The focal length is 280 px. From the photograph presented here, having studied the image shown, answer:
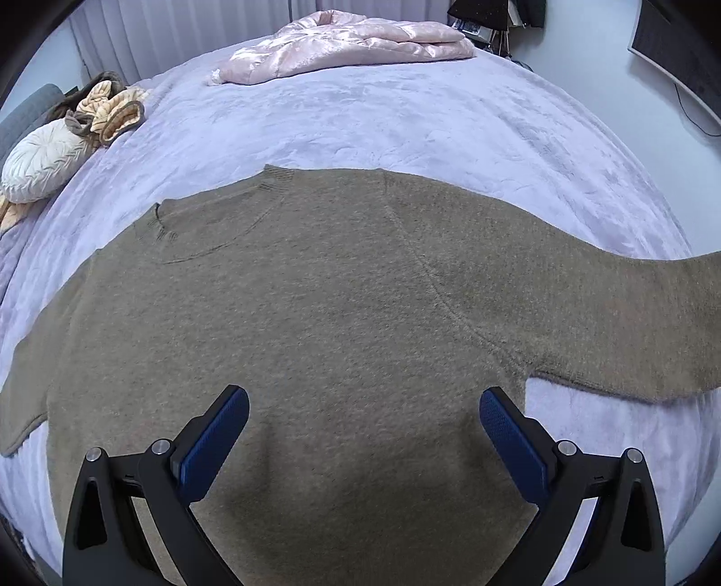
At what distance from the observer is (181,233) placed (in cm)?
20.4

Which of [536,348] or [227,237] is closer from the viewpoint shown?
[536,348]

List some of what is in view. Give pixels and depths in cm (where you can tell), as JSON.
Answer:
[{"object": "round white cushion", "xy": [41, 162]}, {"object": "folded pink quilted garment", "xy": [352, 45]}, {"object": "brown knit sweater", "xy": [316, 307], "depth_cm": 16.5}, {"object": "lilac bedcover", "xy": [361, 122], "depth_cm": 26.5}]

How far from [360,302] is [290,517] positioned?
0.129m

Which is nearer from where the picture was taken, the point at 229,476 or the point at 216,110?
the point at 229,476

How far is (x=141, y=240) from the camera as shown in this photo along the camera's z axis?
20.4 centimetres

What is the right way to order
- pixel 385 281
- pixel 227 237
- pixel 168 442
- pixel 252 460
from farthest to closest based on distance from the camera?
1. pixel 227 237
2. pixel 385 281
3. pixel 252 460
4. pixel 168 442

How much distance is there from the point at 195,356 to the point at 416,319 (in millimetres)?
140

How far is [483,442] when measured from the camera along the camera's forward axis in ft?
0.414

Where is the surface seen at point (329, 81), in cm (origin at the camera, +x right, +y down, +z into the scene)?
(-5.2, -35.9, 33.1)

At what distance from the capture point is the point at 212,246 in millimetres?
194

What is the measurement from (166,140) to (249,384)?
42.4cm

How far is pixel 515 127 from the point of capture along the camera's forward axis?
0.270 m

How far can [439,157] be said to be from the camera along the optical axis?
23.5 cm

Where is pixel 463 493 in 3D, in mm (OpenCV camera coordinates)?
(53, 98, 115)

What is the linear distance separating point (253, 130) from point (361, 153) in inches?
6.12

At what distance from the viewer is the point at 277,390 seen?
0.144 m

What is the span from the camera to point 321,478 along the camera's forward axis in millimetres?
121
